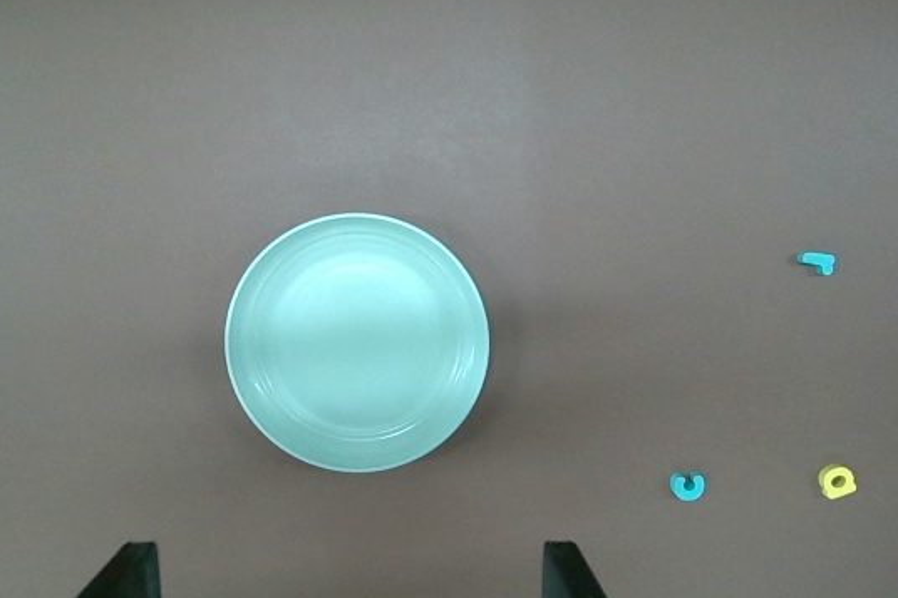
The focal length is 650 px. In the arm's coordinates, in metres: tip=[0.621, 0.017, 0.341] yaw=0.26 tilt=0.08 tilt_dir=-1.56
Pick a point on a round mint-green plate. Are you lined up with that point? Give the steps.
Round mint-green plate: at (357, 327)
Spot straight below the gripper: (389, 317)
Offset right in the picture ≈ -0.025 m
Offset up in the picture ≈ -0.007 m
Picture right, in the arm's axes = (cos(yaw), sin(yaw)) = (cos(0.26), sin(0.26)) = (0.966, 0.257)
Picture up, in the arm's axes = (-sin(yaw), cos(yaw)) = (-0.257, 0.966)
Move = offset right × picture right + offset up × picture up = -0.025 × (0.966, 0.257) + (-0.007) × (-0.257, 0.966) = (-0.022, -0.013) m
New position = tip + move = (0.621, 0.017) + (-0.022, -0.013) = (0.599, 0.004) m
Distance to move = √((-0.022)² + (-0.013)²) = 0.026 m
Lined up (within 0.02 m)? 0.026 ≥ 0.02, so no
